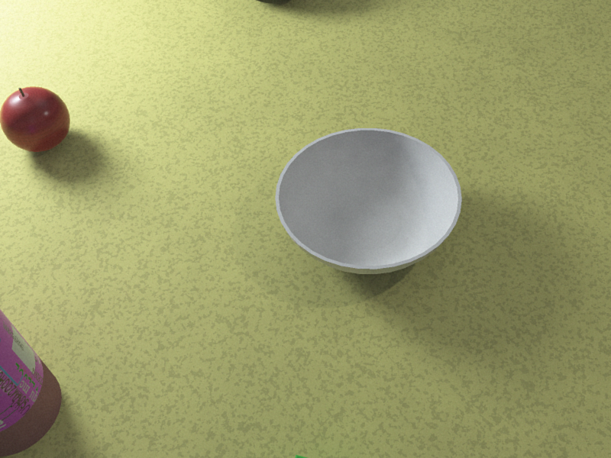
How far away from the viewer does the bowl at 368,200 sit?
1. 12 centimetres
2. 63 centimetres
3. 20 centimetres
4. 36 centimetres
2

So how far away from us is the surface at 138,391 in this picture?
1. 52 centimetres
2. 101 centimetres
1

Which of these is closer to the viewer: the surface at 8,444 or the surface at 130,208?
1. the surface at 8,444
2. the surface at 130,208
1

What's the depth of the surface at 286,182 in this frame?
1. 60 centimetres
2. 94 centimetres
1

Quick one: depth of the surface at 363,271?
1. 30 centimetres
2. 166 centimetres
3. 54 centimetres
4. 94 centimetres
3

Work out how far the surface at 292,127 is from the camera's viewpoint.
1. 244 centimetres
2. 70 centimetres
3. 131 centimetres
2

Roughly how far is the surface at 138,391 from the bowl at 368,200 in the actual scene?
1. 47 centimetres
2. 27 centimetres
2

Now find how far the surface at 8,444 is from the surface at 130,208.
1. 88 centimetres
2. 46 centimetres
3. 24 centimetres
4. 167 centimetres
3

